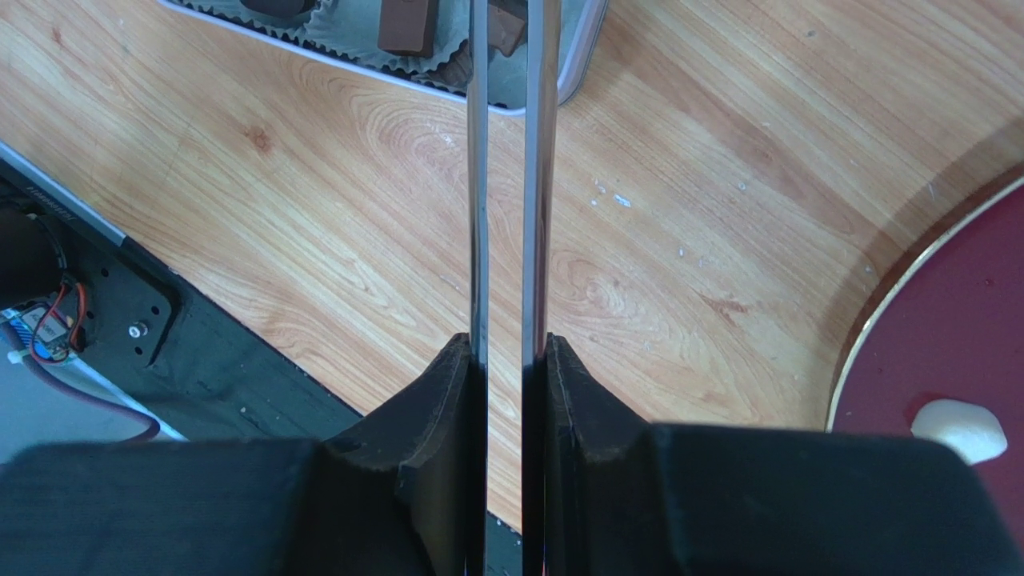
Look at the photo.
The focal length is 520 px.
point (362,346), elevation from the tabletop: 0.0cm
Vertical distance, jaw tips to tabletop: 12.5cm
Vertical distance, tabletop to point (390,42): 3.0cm
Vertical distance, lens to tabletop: 25.4cm
